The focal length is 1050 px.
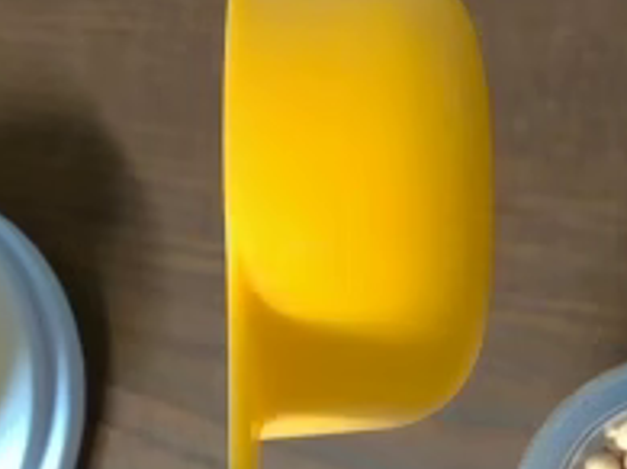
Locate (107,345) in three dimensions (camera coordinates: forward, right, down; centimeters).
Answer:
(35.8, -7.2, 3.9)

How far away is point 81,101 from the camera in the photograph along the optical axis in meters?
0.377

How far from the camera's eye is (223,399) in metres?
0.344

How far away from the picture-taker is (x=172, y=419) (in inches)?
13.66

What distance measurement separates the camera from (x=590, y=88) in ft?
1.078

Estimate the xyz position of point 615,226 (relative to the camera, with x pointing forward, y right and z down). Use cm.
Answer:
(31.9, 8.9, -0.2)

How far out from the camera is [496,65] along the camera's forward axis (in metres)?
0.337

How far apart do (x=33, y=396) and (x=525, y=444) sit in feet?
0.501

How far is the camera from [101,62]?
0.377 m

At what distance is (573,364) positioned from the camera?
31.6cm

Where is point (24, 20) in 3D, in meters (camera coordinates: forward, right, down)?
(0.390, -0.110, -0.081)

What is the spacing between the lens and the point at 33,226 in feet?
1.225

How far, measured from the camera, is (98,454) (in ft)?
1.154
